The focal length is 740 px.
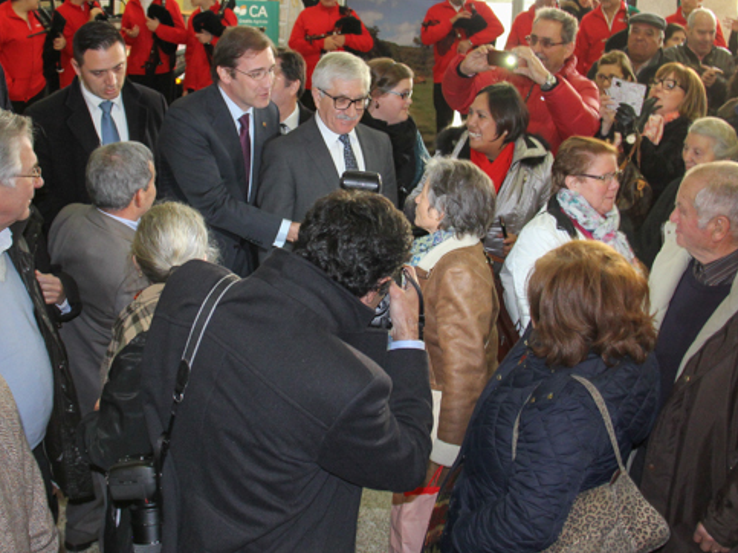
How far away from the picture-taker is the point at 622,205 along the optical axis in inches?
167

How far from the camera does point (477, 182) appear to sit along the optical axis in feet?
8.63

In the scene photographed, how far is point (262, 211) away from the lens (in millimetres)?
3347

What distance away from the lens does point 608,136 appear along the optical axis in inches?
196

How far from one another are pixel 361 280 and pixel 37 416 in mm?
1279

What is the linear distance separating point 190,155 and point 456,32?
499 centimetres

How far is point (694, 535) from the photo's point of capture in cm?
219

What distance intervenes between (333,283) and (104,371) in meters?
0.96

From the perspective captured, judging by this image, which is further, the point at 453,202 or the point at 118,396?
the point at 453,202

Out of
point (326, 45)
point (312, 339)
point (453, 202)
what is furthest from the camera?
point (326, 45)

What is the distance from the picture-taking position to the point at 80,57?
3764 millimetres

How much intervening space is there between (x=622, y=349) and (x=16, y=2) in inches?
242

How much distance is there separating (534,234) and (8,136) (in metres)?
1.86

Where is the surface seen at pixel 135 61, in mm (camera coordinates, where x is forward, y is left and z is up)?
(7255, 2316, 2122)

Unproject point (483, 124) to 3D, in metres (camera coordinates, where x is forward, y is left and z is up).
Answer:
(3.94, -0.59, 0.79)

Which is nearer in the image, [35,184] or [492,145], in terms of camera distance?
[35,184]

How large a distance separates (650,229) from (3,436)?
120 inches

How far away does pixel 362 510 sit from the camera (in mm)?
3353

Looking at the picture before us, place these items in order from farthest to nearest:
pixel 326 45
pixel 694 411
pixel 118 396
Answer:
1. pixel 326 45
2. pixel 694 411
3. pixel 118 396

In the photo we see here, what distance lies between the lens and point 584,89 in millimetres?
5029

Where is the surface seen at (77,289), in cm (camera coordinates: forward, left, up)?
(262, 106, -5)

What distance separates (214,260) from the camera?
224cm

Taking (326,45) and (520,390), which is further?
(326,45)
